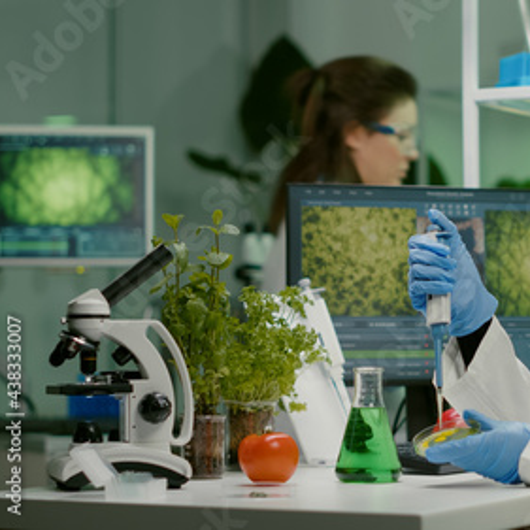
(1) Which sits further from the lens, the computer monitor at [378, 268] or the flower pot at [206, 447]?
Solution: computer monitor
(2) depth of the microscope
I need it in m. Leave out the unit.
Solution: 2.09
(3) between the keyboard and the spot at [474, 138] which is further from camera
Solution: spot at [474, 138]
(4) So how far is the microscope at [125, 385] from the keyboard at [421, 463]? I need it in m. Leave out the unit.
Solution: 0.39
